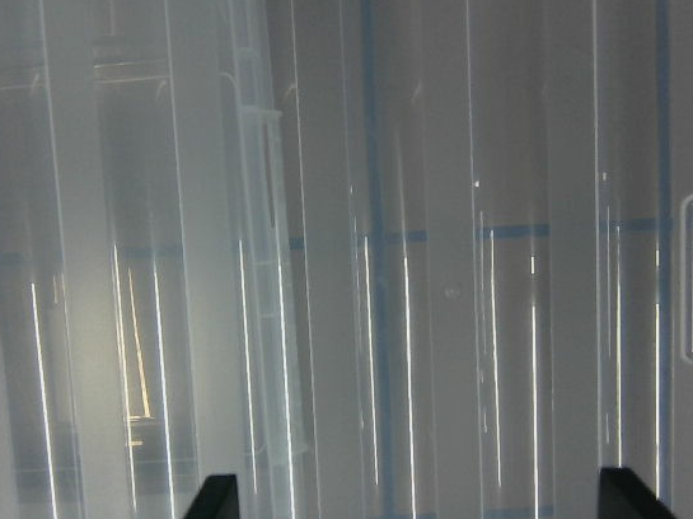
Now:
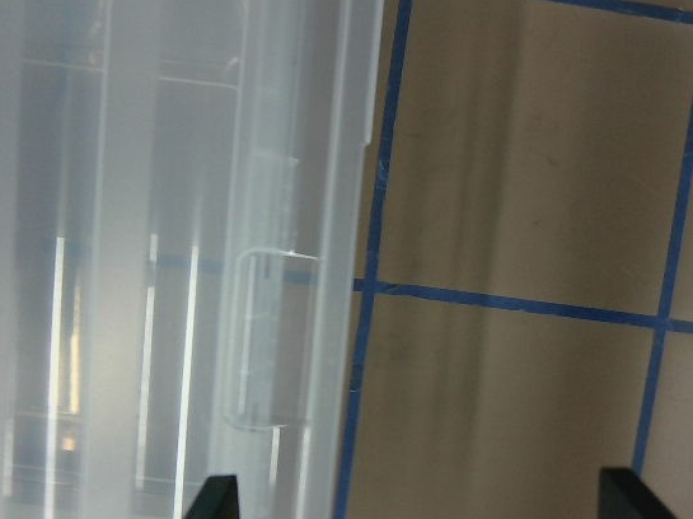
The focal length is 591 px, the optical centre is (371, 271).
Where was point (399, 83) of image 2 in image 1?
[369, 40]
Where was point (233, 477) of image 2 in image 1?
on the gripper
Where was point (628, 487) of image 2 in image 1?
on the gripper
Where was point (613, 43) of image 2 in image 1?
out of view
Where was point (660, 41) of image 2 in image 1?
out of view
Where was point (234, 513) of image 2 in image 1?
on the gripper
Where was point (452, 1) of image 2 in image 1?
out of view
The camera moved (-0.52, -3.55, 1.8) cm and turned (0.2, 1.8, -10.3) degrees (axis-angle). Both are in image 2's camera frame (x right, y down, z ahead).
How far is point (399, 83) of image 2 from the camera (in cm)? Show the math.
Match in image 1: (369, 40)
Lens distortion: small
With the camera's turn undone = (369, 40) rotated by (-0.2, -1.8, 10.3) degrees = (392, 44)
Parallax in y = 44 − 83 = -39 px
Pixels from centre = 44 − 271 = -227 px
Depth = (focal length × move down − pixels from centre × move ahead) / parallax = (591 × (-3.55) − (-227) × 1.8) / (-39) = (-2098.05 − (-408.6)) / (-39) = -1689.45 / (-39) = 43.3 cm
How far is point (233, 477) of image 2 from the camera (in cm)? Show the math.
Match in image 1: it moves with the camera, so can't triangulate
Depth by eye ≈ 14.3 cm
